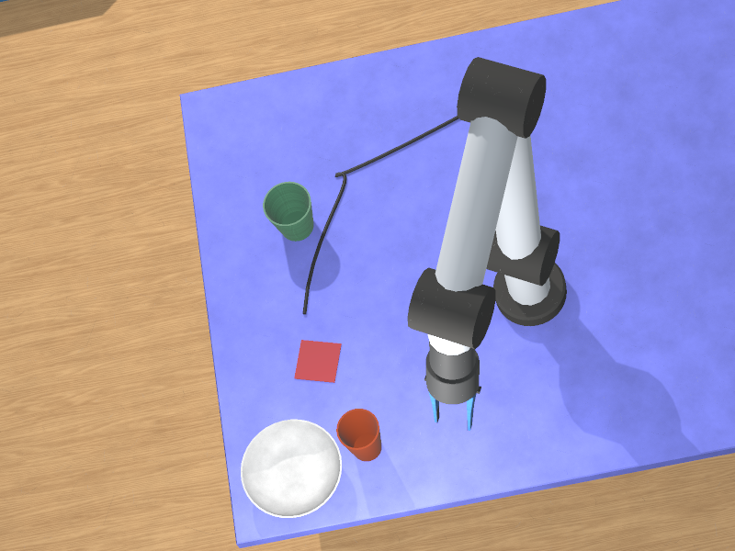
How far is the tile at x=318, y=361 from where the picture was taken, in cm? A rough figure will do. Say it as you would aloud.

Three hundred fifty-two centimetres

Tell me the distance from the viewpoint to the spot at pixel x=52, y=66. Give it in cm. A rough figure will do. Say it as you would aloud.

Four hundred sixty-seven centimetres

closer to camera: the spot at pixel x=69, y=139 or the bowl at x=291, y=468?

The bowl at x=291, y=468

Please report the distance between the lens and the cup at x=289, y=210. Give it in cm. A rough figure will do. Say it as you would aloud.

Three hundred sixty-four centimetres

